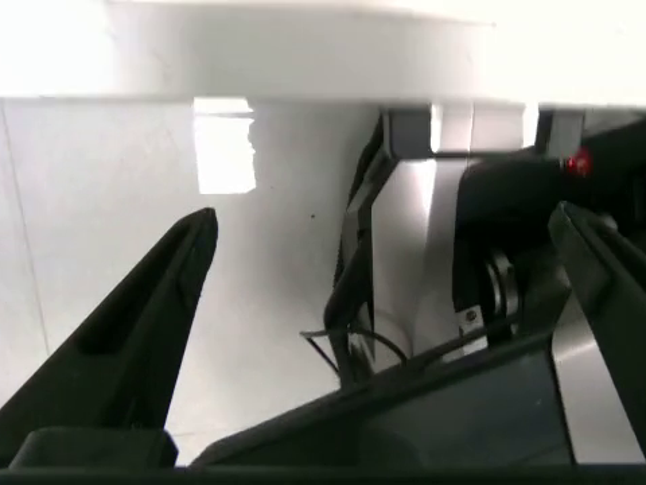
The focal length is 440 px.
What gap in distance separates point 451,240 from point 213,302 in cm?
40.1

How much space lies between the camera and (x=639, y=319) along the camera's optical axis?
0.280 feet

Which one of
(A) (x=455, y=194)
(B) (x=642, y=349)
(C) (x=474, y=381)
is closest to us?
(B) (x=642, y=349)

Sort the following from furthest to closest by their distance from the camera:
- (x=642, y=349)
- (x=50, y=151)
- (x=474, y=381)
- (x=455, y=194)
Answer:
(x=50, y=151) > (x=455, y=194) > (x=474, y=381) > (x=642, y=349)

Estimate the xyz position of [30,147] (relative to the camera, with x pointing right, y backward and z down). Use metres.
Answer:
(-0.377, -0.595, -0.122)

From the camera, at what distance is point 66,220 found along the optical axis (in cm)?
62.3

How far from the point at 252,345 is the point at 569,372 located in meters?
0.53

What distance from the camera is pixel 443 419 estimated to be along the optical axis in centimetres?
25.3

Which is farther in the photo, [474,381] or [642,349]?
[474,381]

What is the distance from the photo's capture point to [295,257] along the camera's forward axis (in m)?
0.67

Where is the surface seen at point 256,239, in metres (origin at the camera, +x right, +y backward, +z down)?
(-0.097, -0.651, -0.004)

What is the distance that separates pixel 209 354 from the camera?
698 millimetres

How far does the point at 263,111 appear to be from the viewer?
616 millimetres

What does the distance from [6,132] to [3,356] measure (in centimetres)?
32.8

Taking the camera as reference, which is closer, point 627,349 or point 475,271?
point 627,349

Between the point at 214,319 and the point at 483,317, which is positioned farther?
the point at 214,319

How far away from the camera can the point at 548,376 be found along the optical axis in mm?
253

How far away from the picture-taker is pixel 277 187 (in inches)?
24.91

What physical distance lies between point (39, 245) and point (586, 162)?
695 mm

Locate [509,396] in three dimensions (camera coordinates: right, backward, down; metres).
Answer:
(0.111, -0.254, 0.092)

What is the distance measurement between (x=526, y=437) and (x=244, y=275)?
0.48m

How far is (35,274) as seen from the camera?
63.7 cm

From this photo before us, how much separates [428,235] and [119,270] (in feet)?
1.54
